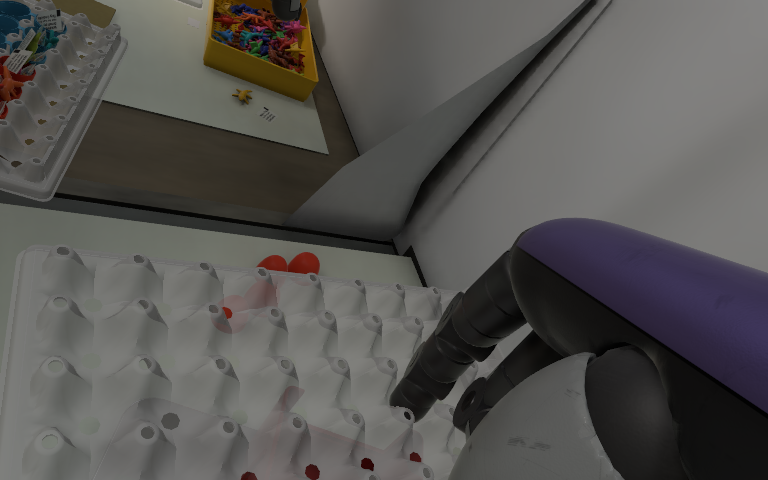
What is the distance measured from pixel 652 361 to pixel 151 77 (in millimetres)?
670

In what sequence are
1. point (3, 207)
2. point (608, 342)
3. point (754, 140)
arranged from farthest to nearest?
point (3, 207), point (754, 140), point (608, 342)

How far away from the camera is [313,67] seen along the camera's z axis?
80.0cm

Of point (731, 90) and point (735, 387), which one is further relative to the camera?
point (731, 90)

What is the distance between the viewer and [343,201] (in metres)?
0.60

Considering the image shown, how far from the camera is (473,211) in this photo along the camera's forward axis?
22.17 inches

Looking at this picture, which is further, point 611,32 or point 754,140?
point 611,32

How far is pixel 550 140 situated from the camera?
19.34 inches

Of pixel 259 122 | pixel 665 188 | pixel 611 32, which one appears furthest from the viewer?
pixel 259 122

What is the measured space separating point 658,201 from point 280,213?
15.14 inches

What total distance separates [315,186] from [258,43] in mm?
263

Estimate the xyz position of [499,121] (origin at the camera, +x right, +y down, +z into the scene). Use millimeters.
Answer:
(118, -121, 548)

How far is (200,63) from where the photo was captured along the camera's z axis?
0.72m

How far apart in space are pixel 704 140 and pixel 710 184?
0.099 feet

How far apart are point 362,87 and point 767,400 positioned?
29.68 inches

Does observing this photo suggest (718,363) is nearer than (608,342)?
Yes

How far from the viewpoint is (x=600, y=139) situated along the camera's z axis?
0.44 m

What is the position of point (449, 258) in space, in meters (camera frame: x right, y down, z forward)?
(0.071, 0.020, 0.583)

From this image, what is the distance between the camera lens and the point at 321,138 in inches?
29.70

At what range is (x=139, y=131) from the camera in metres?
0.58

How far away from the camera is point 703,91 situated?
37.4 centimetres

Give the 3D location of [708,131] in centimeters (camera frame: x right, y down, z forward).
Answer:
(22.0, -7.4, 36.6)

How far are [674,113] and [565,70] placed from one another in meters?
0.13
